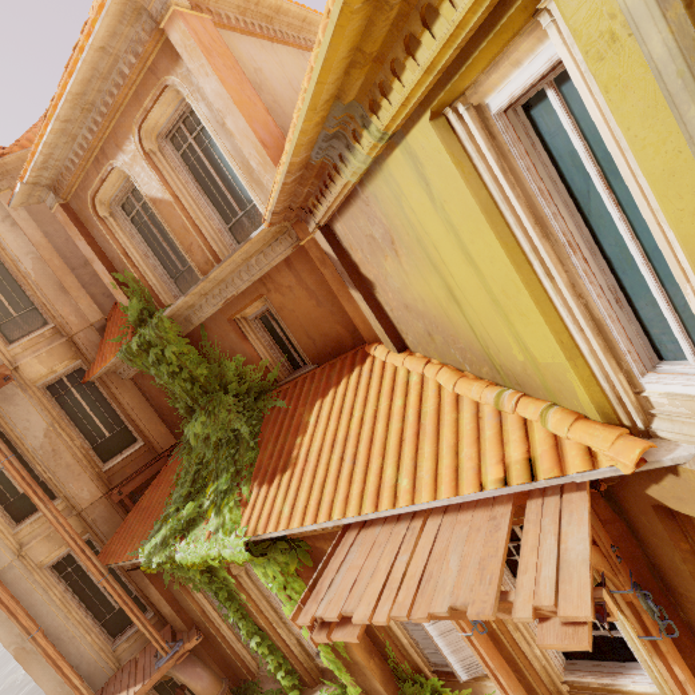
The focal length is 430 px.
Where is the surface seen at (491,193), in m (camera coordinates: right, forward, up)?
(1.14, 3.37, 1.23)

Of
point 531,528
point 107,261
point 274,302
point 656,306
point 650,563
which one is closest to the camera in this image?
point 656,306

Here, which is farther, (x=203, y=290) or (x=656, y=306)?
(x=203, y=290)

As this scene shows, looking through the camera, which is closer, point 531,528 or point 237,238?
point 531,528

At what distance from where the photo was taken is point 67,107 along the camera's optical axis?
7.60 metres

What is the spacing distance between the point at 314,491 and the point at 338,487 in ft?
1.53

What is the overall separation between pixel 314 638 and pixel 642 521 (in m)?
3.57

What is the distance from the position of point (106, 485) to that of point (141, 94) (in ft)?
30.4

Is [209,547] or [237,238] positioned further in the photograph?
[237,238]

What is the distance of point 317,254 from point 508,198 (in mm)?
4095

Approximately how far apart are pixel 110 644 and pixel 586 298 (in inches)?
532

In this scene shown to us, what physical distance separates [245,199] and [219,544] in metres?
5.98

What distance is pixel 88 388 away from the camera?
11.5 meters

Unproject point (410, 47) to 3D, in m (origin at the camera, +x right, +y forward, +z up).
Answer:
(0.42, 2.81, 1.99)

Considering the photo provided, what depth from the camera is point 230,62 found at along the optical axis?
689cm

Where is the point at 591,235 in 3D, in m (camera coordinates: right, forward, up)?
(1.88, 3.28, 0.86)

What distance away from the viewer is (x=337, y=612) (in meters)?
4.39

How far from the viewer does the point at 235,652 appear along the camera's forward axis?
10.4 meters

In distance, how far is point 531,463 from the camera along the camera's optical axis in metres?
4.04

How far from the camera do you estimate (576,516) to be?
3702 millimetres

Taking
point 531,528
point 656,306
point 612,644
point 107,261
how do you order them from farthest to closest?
point 107,261
point 612,644
point 531,528
point 656,306

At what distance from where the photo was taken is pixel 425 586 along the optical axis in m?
4.01

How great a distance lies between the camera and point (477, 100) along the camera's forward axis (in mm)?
3135
